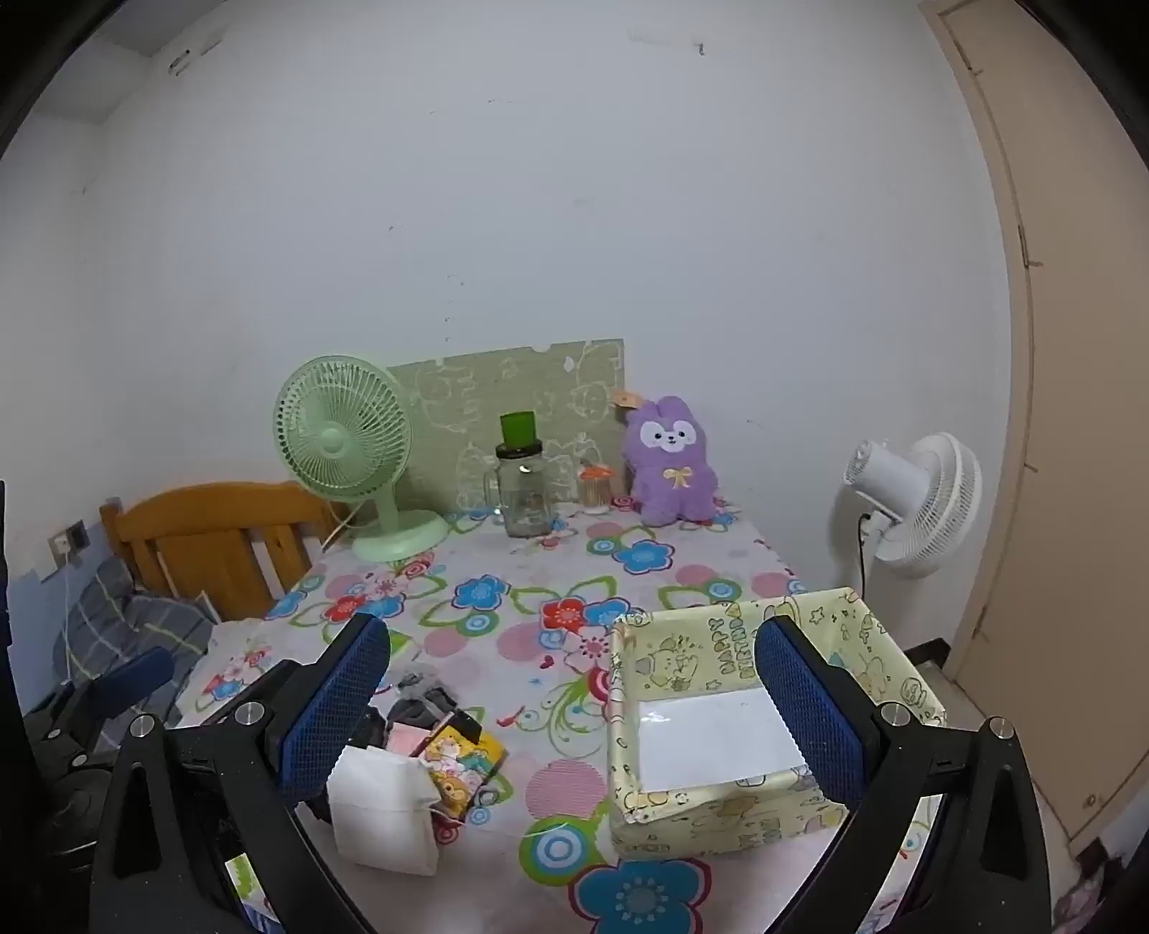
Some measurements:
### Cutting a strip off one side of this photo to lose the purple plush but keep the white floor fan at (927, 494), which side should I cut, left or right?
Left

### Suppose the picture is mirrored left-to-right. Is the white floor fan at (927, 494) then to the right or left of the purple plush?
Left

### Scanning the photo from its left edge to its right, does the centre come before or after the green fan at (341, 417)?
After

### If the hand sits mid-frame, which side of it, right or left, has more room to spare because of the green fan at (341, 417)?
Right

